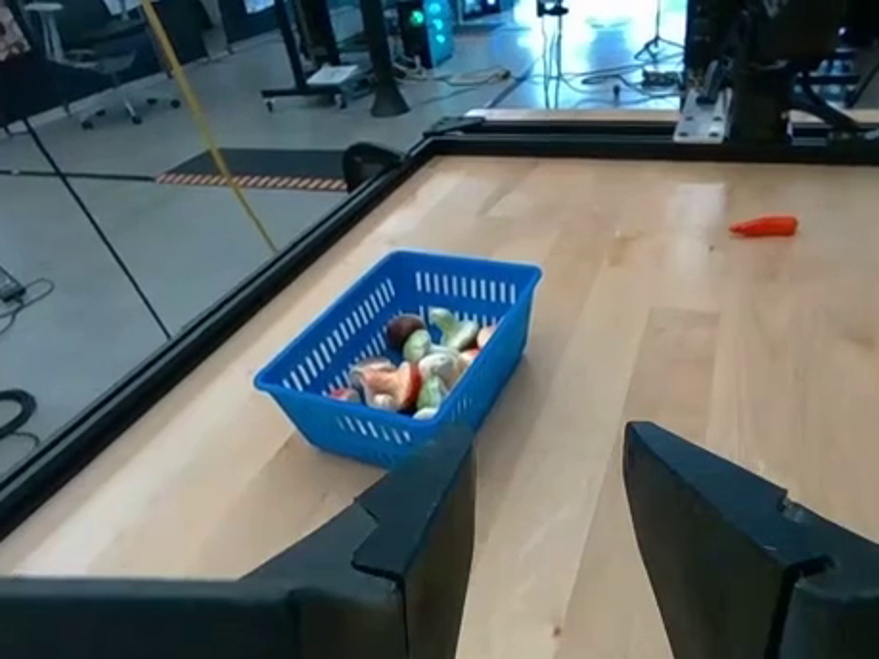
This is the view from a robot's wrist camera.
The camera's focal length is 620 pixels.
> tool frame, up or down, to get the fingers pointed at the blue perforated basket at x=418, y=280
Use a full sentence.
In gripper coordinates, the vertical direction toward the blue perforated basket at x=418, y=280 is down.
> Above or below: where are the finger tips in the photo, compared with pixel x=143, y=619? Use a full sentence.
In the photo, the finger tips are above pixel x=143, y=619.
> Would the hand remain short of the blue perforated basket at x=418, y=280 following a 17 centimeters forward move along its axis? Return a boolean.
true
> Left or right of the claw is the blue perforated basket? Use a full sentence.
In the photo, the blue perforated basket is found to the left of the gripper.
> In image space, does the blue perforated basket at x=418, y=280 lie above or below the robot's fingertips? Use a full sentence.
In the image, the blue perforated basket at x=418, y=280 is above the robot's fingertips.
